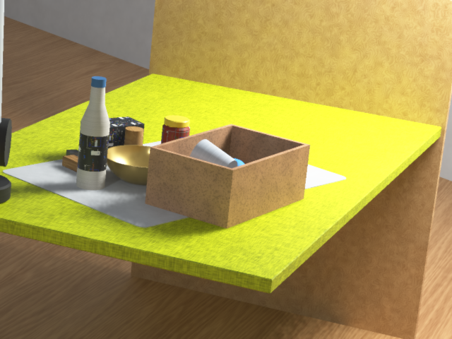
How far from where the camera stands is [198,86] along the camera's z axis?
13.547ft

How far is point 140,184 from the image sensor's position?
317.9cm

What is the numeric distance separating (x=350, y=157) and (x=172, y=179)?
697 mm

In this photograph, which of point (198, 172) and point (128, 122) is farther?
point (128, 122)

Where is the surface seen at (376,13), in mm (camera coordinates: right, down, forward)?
(394, -409, 3957)

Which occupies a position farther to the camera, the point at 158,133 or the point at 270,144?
the point at 158,133

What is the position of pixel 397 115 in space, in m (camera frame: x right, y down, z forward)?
(0.454, -0.143, 4.000)

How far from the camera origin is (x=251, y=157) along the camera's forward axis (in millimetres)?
3251

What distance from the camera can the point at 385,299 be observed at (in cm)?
413.0

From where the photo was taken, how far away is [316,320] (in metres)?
4.206

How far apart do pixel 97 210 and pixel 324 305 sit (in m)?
1.350

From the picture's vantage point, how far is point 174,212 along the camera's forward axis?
3.025 meters

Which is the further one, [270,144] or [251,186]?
[270,144]

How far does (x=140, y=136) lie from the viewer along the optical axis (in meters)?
3.306

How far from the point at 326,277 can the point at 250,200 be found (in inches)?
47.55

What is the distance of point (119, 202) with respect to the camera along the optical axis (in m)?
3.054

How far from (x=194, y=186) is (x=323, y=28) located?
3.788 ft
